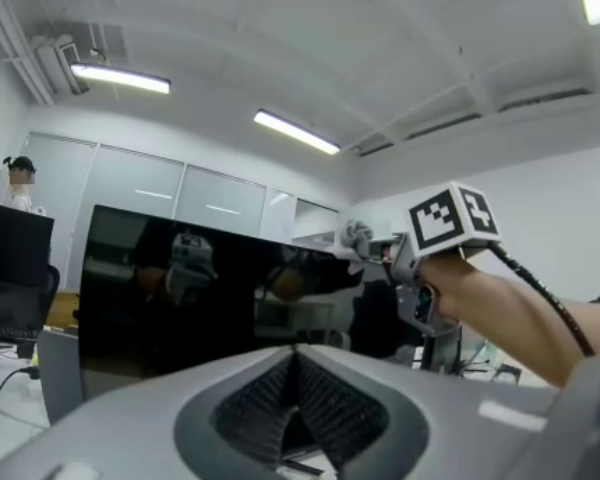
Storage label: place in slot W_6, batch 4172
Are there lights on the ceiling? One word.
Yes

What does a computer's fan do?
It moves air to keep the parts inside cool.

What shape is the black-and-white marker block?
It is shaped like a cube.

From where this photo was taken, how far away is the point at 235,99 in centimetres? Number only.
276

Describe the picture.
A wide-angle view of a white-walled office shows a dark monitor, ceiling lights and an arm reaching in from the right with a hand-held device.

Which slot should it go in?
Slot W_6

